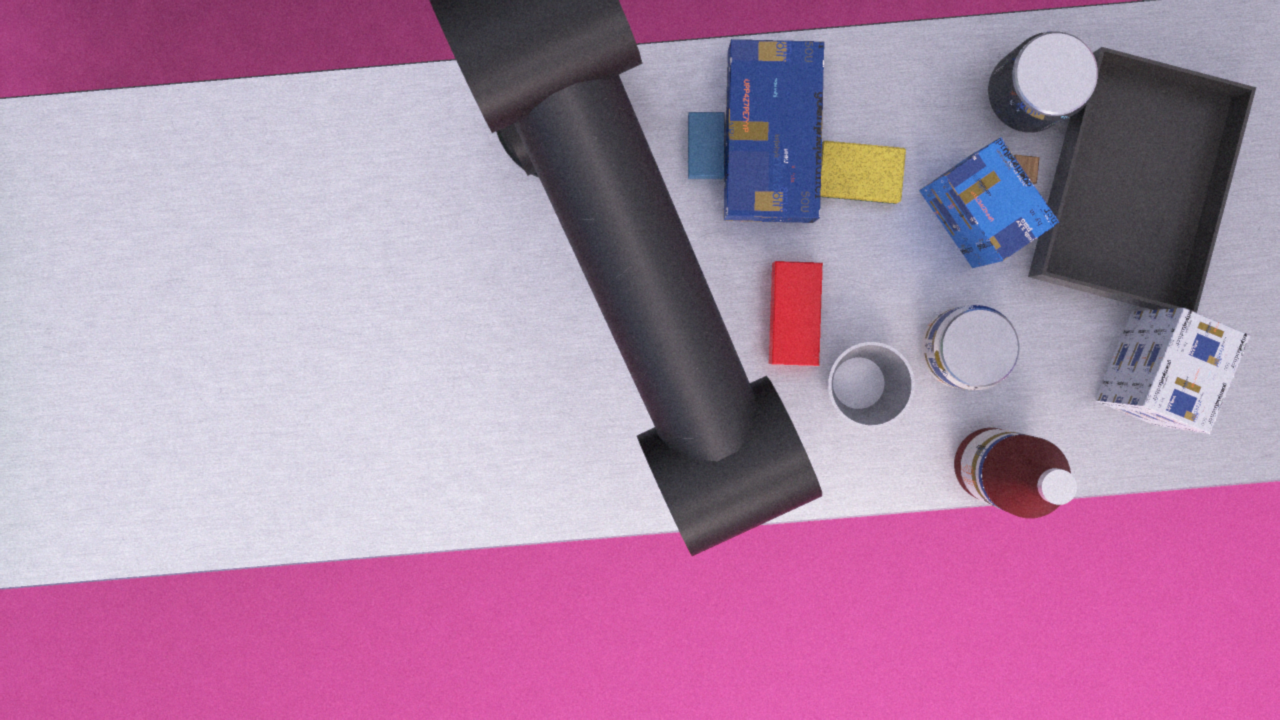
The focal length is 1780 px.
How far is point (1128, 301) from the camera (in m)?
1.810
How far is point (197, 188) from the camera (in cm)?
183.2
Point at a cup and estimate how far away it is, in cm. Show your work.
Location: (871, 385)
Opposite edges: (871, 342), (871, 427)
Size in pixels = 427 - 342 = 85 px
Actual size ≈ 8.4 cm
Depth = focal length × actual size / size in pixels = 1780 × 8.4 / 85 = 175.9 cm
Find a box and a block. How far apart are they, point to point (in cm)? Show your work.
Box: at (989, 205), depth ≈ 167.4 cm
Block: at (795, 313), depth ≈ 178.5 cm
Offset in the image plane ≈ 19.9 cm
Depth offset = 178.5 - 167.4 = 11.1 cm
Total distance = √(offset in the image plane² + depth offset²) = √(19.9² + 11.1²) = 22.8 cm
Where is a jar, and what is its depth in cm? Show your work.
Location: (1043, 81)
Opposite edges: (1021, 43), (1064, 119)
Size in pixels = √((1064 - 1021)² + (119 - 43)²) = 87 px
Actual size ≈ 8.3 cm
Depth = focal length × actual size / size in pixels = 1780 × 8.3 / 87 = 169.8 cm
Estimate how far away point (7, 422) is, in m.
1.834
